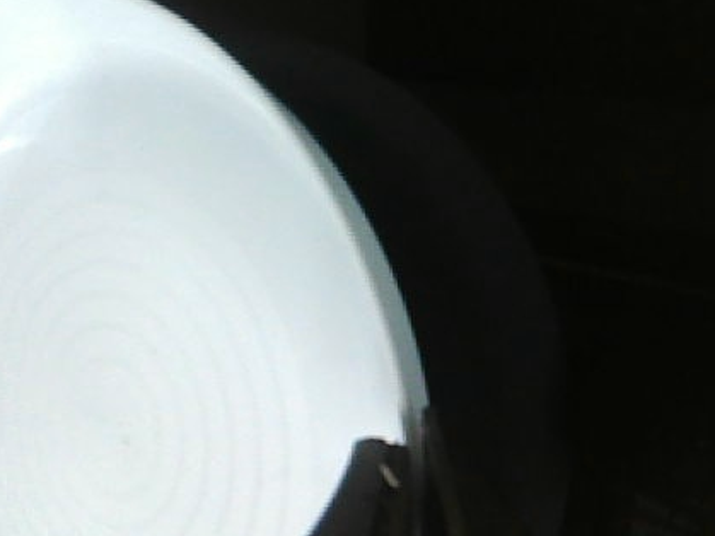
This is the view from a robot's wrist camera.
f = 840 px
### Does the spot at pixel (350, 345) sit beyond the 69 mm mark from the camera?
Yep

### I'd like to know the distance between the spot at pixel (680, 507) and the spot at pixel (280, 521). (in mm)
71

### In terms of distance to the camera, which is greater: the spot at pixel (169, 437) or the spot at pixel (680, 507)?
spot at pixel (169, 437)

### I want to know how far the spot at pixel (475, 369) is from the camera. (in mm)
150

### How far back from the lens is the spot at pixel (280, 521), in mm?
154

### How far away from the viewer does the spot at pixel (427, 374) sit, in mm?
150

